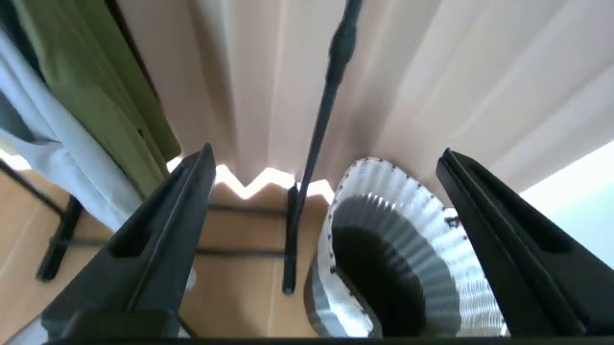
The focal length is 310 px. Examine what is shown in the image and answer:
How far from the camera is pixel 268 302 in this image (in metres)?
1.002

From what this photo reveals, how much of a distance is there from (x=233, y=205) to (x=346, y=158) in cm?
44.1

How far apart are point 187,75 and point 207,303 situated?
2.243 feet

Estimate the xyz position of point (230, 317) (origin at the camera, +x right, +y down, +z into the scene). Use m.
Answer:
(-0.235, 0.450, 0.967)

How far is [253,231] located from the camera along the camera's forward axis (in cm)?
110.6

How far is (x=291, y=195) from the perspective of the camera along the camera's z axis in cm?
118.2

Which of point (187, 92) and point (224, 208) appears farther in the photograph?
point (224, 208)

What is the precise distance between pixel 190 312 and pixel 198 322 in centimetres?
3.8

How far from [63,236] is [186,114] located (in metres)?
0.583

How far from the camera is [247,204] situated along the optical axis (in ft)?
3.764

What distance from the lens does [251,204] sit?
1.149 metres

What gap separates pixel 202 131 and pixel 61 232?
0.566 m

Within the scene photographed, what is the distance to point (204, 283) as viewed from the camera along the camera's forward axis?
998mm

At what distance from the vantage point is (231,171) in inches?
45.84

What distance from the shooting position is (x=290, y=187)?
1.203 metres

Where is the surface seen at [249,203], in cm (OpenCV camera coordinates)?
(-20.7, 11.1, 115.0)

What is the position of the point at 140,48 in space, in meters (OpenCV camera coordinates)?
(-0.366, -0.277, 0.681)

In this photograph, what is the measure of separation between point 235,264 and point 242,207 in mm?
202

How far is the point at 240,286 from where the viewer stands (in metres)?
1.011
